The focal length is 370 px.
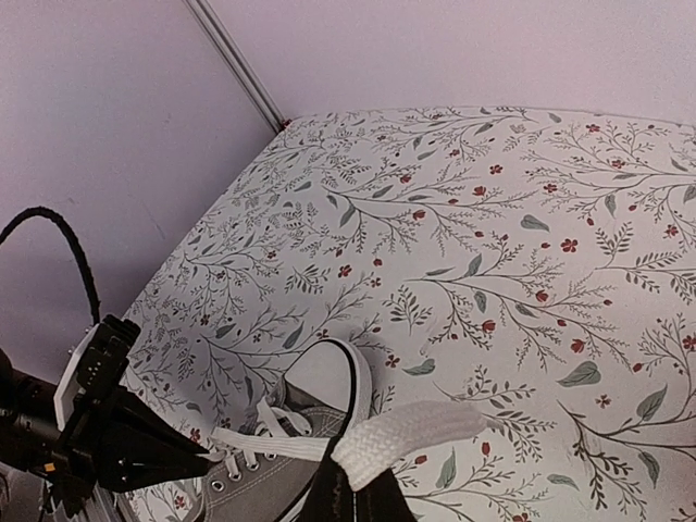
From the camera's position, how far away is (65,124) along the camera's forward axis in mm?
491

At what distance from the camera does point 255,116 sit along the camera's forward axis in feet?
2.570

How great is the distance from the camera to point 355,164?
539 mm

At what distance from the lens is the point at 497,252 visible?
333 millimetres

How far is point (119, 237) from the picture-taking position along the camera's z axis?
2.032 ft

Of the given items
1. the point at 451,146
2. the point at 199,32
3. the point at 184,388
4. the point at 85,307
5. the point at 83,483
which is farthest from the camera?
the point at 199,32

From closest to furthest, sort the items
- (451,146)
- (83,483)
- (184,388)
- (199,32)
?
1. (83,483)
2. (184,388)
3. (451,146)
4. (199,32)

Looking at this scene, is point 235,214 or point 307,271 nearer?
point 307,271

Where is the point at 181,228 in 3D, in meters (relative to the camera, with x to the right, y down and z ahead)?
(-0.351, -0.062, 0.717)

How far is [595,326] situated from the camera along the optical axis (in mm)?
245

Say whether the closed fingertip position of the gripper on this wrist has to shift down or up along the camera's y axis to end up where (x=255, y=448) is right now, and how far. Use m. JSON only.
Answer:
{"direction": "down", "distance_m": 0.087}

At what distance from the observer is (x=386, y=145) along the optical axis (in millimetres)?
537

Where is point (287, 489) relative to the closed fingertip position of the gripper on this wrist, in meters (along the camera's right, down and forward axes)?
(-0.048, 0.121, 0.145)

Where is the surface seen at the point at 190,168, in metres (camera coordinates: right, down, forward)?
(-0.327, -0.187, 0.702)

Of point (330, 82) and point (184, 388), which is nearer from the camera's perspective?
point (184, 388)

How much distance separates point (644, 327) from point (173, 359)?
0.522 meters

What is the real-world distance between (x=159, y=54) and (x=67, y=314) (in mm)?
533

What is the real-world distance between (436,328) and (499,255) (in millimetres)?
94

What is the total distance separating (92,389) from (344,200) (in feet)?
1.255

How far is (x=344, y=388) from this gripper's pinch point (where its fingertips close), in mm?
189

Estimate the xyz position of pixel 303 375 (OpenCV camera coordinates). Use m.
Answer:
(-0.037, 0.095, 0.290)

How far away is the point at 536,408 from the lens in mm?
231

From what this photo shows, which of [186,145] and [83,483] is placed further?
[186,145]

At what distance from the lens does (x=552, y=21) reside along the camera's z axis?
1.080 feet

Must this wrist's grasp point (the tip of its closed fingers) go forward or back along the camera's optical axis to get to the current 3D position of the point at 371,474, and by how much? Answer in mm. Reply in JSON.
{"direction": "back", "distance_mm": 22}

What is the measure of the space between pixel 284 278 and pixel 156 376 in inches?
8.95

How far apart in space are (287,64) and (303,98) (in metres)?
0.083
